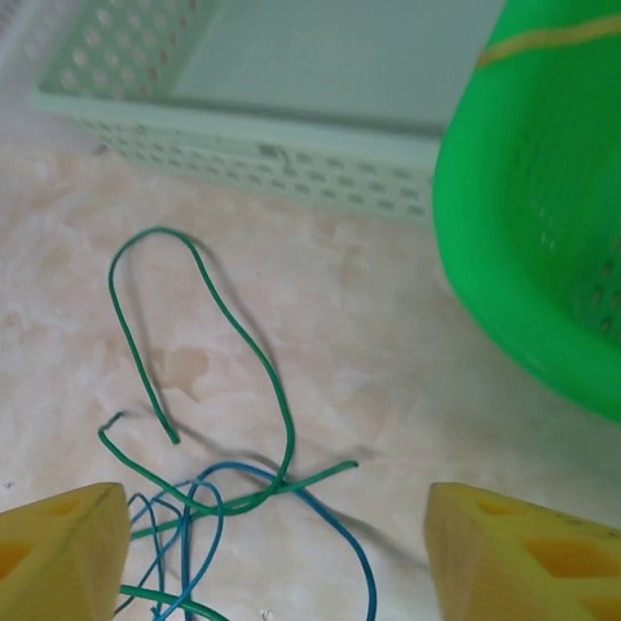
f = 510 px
Which side edge of the image is the bright green basket at column 560, row 188 not close to, right or left?
left
Taking min over x of the image's centre point and the bright green basket at column 560, row 188, which would be picked, the centre or the object?
the centre
